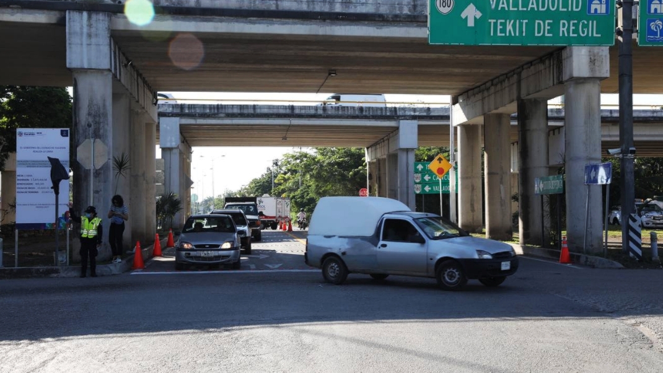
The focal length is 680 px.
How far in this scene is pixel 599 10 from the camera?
1936 cm

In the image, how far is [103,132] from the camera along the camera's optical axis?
731 inches

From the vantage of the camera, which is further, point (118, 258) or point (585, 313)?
point (118, 258)

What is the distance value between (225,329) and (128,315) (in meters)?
2.06

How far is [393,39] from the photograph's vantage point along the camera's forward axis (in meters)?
20.8

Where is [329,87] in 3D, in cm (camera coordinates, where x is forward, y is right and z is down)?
(2995, -9, -432)

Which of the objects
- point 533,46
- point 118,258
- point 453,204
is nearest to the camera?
point 118,258

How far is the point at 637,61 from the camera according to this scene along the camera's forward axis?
83.8 feet

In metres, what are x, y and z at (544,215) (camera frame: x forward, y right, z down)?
(24.95, 7.78, 1.07)

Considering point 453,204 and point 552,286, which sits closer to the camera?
point 552,286

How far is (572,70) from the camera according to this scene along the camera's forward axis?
20.9m

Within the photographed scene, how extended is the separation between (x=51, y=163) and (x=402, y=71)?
46.9ft

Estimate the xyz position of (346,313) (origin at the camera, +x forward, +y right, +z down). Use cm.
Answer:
(1041, 22, 193)

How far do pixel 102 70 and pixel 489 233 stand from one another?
18.4m

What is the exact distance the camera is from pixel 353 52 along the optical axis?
22938 mm

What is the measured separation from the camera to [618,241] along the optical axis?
29.2 metres

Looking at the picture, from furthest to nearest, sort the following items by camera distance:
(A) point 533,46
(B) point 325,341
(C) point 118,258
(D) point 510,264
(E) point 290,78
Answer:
(E) point 290,78, (A) point 533,46, (C) point 118,258, (D) point 510,264, (B) point 325,341

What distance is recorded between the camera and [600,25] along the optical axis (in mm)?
19406

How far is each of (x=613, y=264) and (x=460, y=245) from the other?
7427mm

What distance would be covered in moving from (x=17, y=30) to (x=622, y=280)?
1718 centimetres

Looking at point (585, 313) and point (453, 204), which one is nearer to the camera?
point (585, 313)

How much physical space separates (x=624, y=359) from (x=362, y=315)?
3859 millimetres

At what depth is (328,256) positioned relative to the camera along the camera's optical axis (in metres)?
14.5
